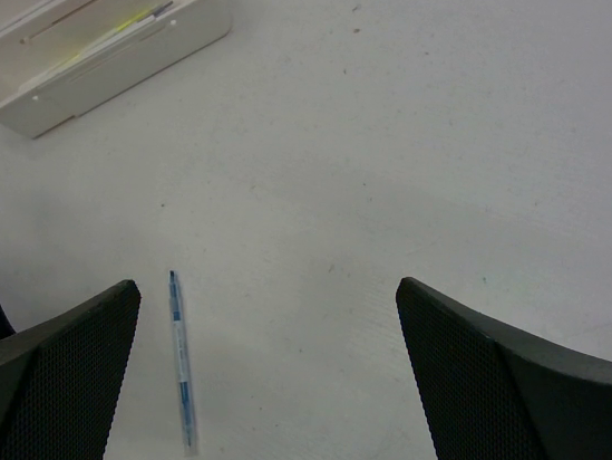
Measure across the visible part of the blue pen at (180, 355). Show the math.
True size ~ 14.4 cm
Endpoints: (171, 271), (192, 454)
Size in the image = sqrt((192 - 171)**2 + (454 - 271)**2) = 184 px
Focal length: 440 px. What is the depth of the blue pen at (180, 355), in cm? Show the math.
Depth = focal length * true size / size in the image = 440 * 14.4 / 184 = 34.4 cm
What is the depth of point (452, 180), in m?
0.35
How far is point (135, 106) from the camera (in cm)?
45.4
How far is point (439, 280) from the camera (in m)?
0.33
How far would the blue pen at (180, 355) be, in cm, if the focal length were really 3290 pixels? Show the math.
Depth = focal length * true size / size in the image = 3290 * 14.4 / 184 = 257.5 cm
